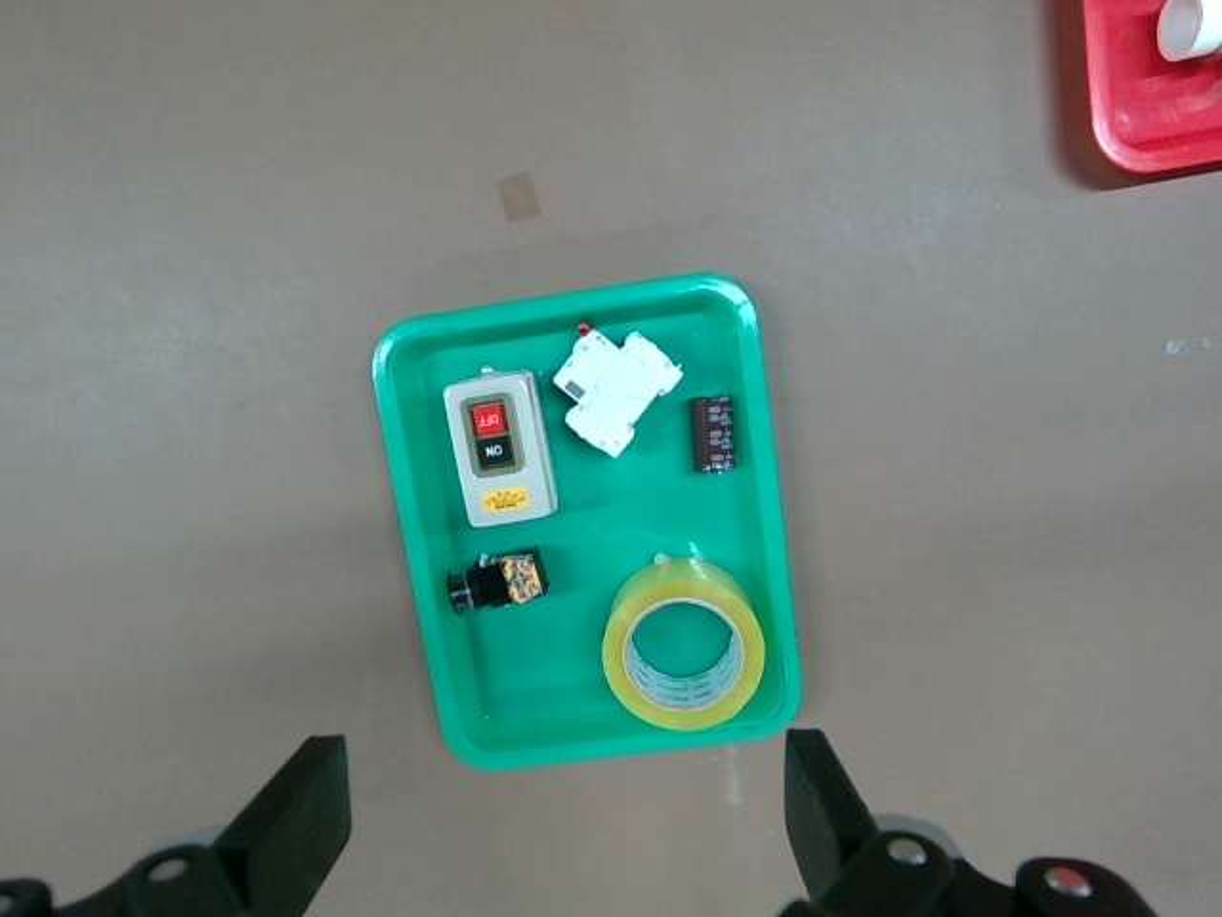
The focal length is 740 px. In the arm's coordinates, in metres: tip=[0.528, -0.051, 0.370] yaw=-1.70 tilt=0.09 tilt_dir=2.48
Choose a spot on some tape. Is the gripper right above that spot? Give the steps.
Tape: pixel (673, 702)
Where the gripper would land: (627, 466)
Offset right in the image ≈ 0.031 m
Offset up in the image ≈ -0.162 m
Image right, in the arm's axes = (cos(yaw), sin(yaw)) = (cos(-1.70), sin(-1.70)) = (-0.129, -0.992)
Image up, in the arm's axes = (-sin(yaw), cos(yaw)) = (0.992, -0.129)
Move = offset right · image right + offset up · image up = 0.031 · (-0.129, -0.992) + (-0.162) · (0.992, -0.129) = (-0.165, -0.010) m
New position = tip + move = (0.528, -0.051) + (-0.165, -0.010) = (0.363, -0.061) m
Distance to move = √((-0.165)² + (-0.010)²) = 0.165 m
Lined up (within 0.02 m)? 0.165 ≥ 0.02, so no
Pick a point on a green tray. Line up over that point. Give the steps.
Green tray: pixel (524, 696)
Where the gripper would land: (627, 466)
Offset right in the image ≈ -0.081 m
Offset up in the image ≈ -0.177 m
Image right, in the arm's axes = (cos(yaw), sin(yaw)) = (cos(-1.70), sin(-1.70)) = (-0.129, -0.992)
Image up, in the arm's axes = (-sin(yaw), cos(yaw)) = (0.992, -0.129)
Move = offset right · image right + offset up · image up = -0.081 · (-0.129, -0.992) + (-0.177) · (0.992, -0.129) = (-0.165, 0.103) m
New position = tip + move = (0.528, -0.051) + (-0.165, 0.103) = (0.363, 0.052) m
Distance to move = √((-0.165)² + 0.103²) = 0.195 m
Lined up to begin with (within 0.02 m)? 0.195 ≥ 0.02, so no
